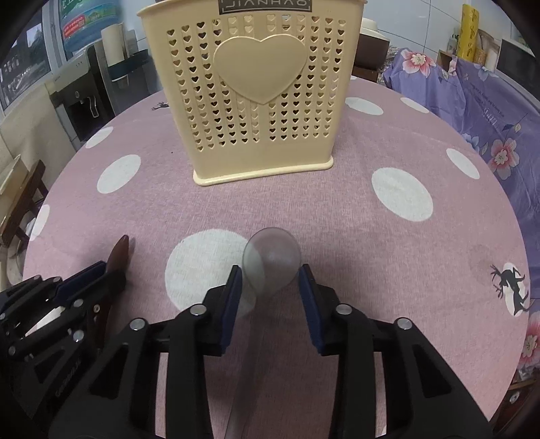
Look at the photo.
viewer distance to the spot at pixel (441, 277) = 11.7 cm
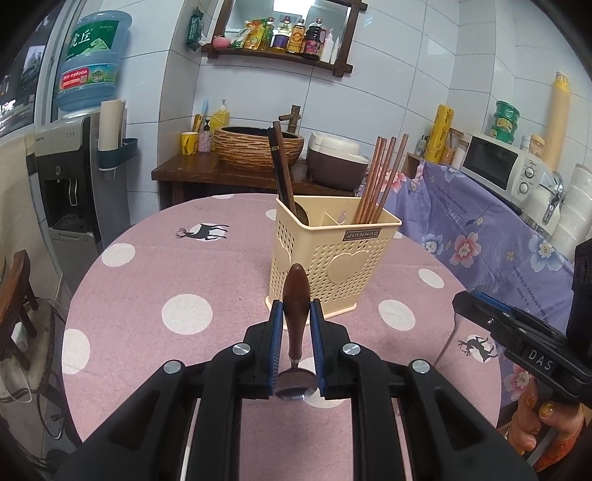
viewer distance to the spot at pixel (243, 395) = 6.5 cm
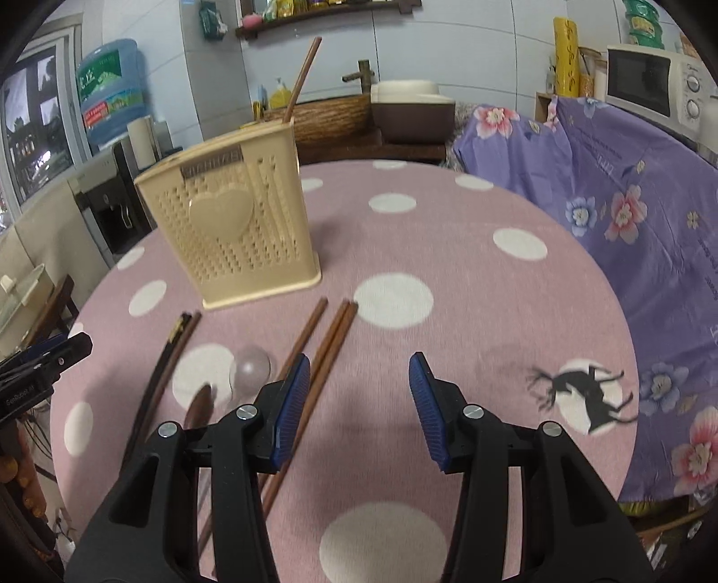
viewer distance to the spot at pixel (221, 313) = 25.6 cm
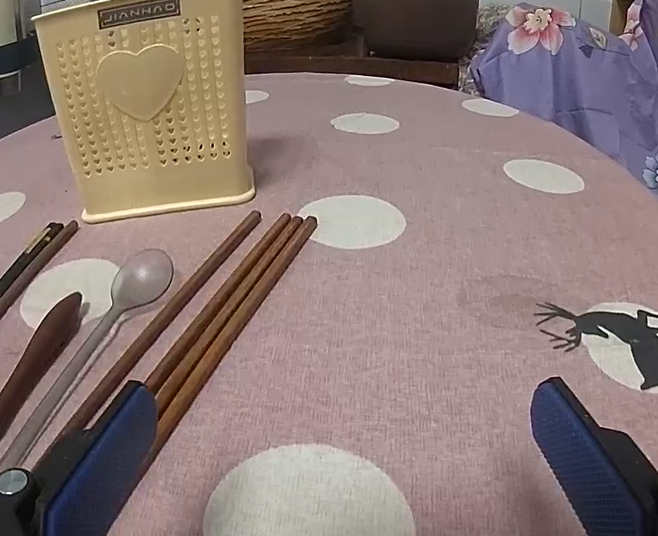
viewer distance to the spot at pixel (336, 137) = 43.1 cm
